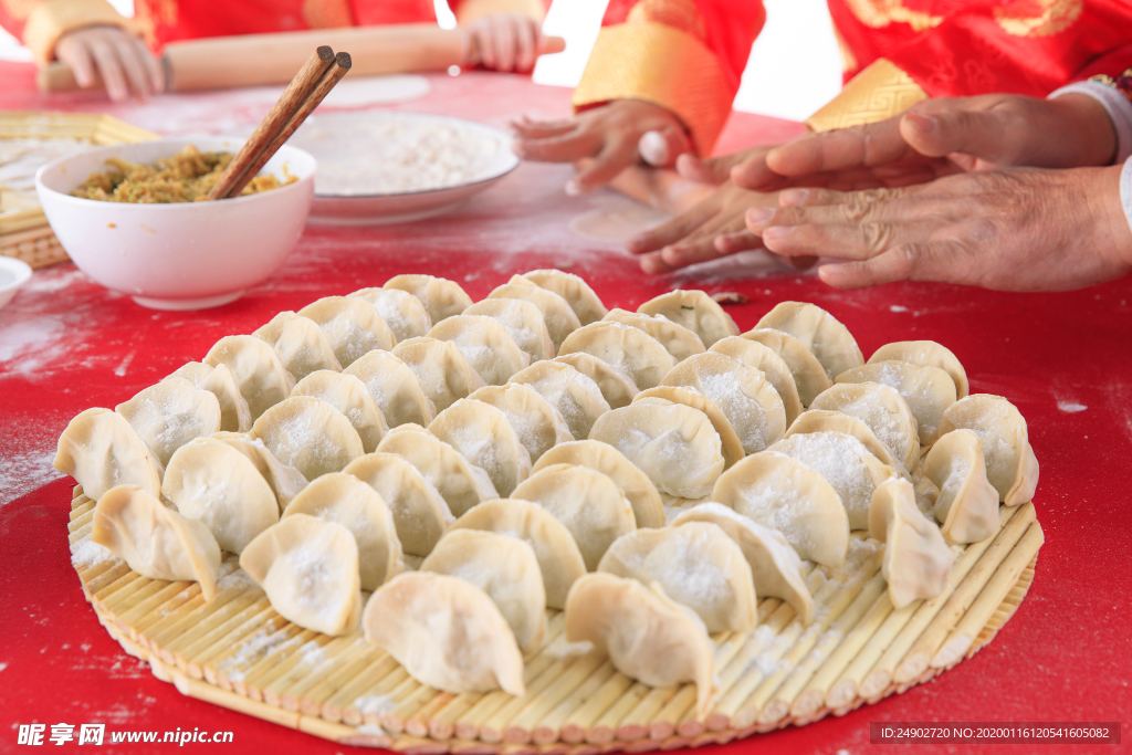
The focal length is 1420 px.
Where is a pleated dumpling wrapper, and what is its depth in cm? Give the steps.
Pixel: (444, 633)
Edges: (373, 596), (522, 675)
Apparent span = sqrt((522 - 373)^2 + (675 - 596)^2) = 169 px
Physical span ≈ 7.3 cm
Depth = focal length * physical span / apparent span = 1420 * 7.3 / 169 = 61.3 cm
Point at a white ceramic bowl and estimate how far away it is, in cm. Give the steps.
Pixel: (180, 230)
Edges: (49, 221), (300, 230)
Apparent span = sqrt((300 - 49)^2 + (230 - 221)^2) = 251 px
Physical span ≈ 15.8 cm
Depth = focal length * physical span / apparent span = 1420 * 15.8 / 251 = 89.4 cm
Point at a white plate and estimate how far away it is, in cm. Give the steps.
Pixel: (381, 187)
Edges: (289, 142), (517, 159)
Apparent span = sqrt((517 - 289)^2 + (159 - 142)^2) = 229 px
Physical span ≈ 18.6 cm
Depth = focal length * physical span / apparent span = 1420 * 18.6 / 229 = 115.3 cm
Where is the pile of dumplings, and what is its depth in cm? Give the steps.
Pixel: (545, 468)
Edges: (62, 468), (1034, 468)
Apparent span = 1034 - 62 = 972 px
Physical span ≈ 47.5 cm
Depth = focal length * physical span / apparent span = 1420 * 47.5 / 972 = 69.4 cm
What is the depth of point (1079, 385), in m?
0.86
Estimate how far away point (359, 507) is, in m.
0.66
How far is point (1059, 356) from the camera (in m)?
0.89
